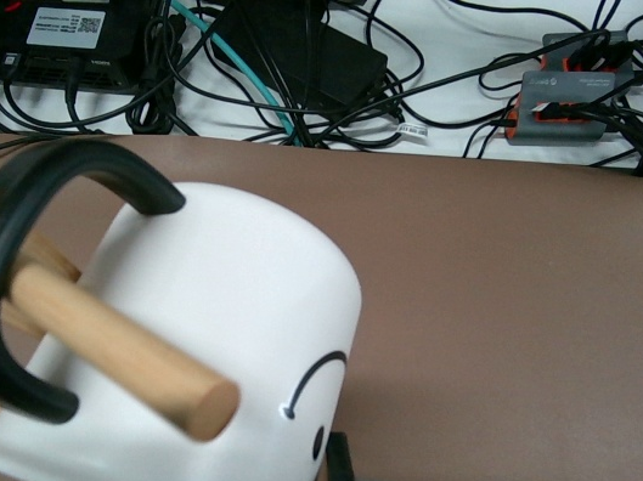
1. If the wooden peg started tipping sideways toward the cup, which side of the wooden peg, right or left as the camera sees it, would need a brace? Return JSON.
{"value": "right"}
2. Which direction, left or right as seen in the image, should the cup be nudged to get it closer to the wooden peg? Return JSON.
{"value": "left"}
